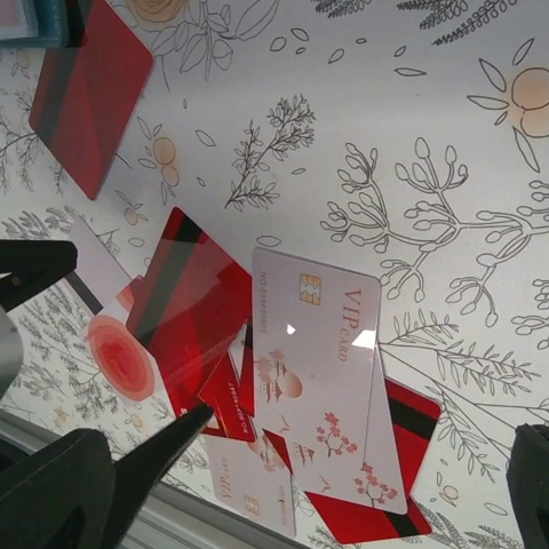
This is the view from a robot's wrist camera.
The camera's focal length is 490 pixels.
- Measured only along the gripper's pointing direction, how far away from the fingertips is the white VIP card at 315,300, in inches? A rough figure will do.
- Approx. 4 inches.
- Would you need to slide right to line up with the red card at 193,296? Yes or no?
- No.
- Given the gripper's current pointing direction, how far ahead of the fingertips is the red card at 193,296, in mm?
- Approx. 125 millimeters.
